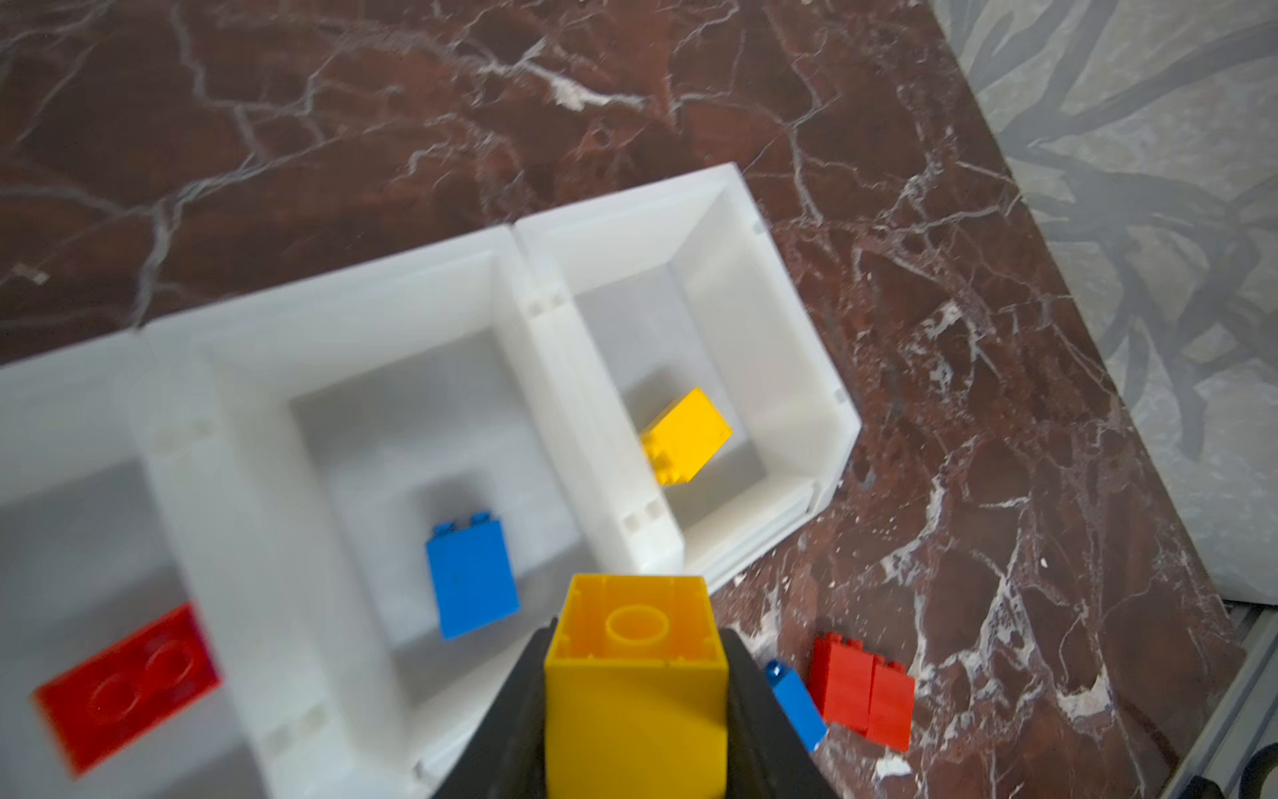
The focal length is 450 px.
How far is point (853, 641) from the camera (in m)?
0.272
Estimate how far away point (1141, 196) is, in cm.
44.0
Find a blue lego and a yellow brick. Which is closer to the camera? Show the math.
Blue lego: at (476, 597), depth: about 18.9 cm
Yellow brick: at (636, 664), depth: about 8.0 cm
Depths: 8.0 < 18.9
Closer to the camera: yellow brick
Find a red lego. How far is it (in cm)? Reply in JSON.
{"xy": [894, 684], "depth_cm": 26.9}
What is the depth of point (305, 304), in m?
0.152
